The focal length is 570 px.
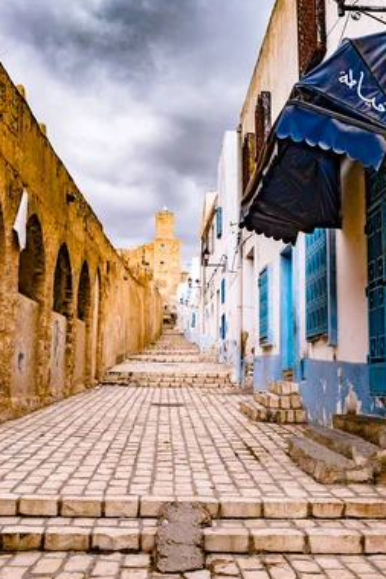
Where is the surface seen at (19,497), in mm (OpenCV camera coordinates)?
(-1251, 1498, 4034)

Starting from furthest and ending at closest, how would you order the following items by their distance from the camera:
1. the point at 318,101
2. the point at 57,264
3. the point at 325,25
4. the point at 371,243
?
the point at 57,264
the point at 325,25
the point at 371,243
the point at 318,101

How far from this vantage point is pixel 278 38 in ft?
33.8

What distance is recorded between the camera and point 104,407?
10.2 metres

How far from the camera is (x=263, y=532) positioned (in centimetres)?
376

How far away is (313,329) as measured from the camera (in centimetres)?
794

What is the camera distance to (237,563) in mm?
3544

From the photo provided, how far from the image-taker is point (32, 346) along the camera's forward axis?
955 cm

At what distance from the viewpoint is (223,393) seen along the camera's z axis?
43.0ft

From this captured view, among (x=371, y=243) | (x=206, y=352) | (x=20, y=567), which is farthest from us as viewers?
(x=206, y=352)

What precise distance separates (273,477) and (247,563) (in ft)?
4.69

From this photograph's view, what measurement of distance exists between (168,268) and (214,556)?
190 feet

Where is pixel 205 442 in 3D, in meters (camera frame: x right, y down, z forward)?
(0.14, 1.81, 6.68)

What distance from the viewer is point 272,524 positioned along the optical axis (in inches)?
155

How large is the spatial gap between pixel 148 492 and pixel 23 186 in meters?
5.72

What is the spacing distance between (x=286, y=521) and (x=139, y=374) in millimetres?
11856

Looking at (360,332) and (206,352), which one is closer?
(360,332)

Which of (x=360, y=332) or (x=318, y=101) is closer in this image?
(x=318, y=101)

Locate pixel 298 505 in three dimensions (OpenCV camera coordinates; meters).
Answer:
(0.76, 1.57, 4.11)

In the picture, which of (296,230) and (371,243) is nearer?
(371,243)

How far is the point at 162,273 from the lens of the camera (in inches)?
2420

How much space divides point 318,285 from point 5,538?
528 centimetres

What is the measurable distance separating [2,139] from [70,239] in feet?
14.3
